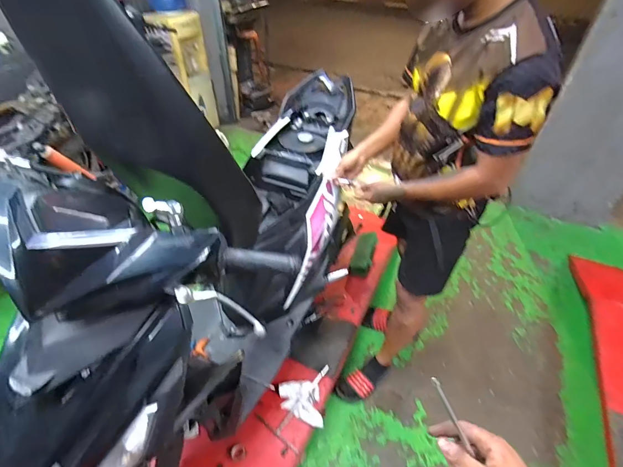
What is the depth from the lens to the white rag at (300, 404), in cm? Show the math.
Opposite edges: (310, 381), (310, 426)
Physical size across the view: about 16.3 cm
Size in the image = 426 - 381 = 45 px
Focal length: about 340 px
Distance = focal length * physical size / size in the image = 340 * 16.3 / 45 = 123.2 cm
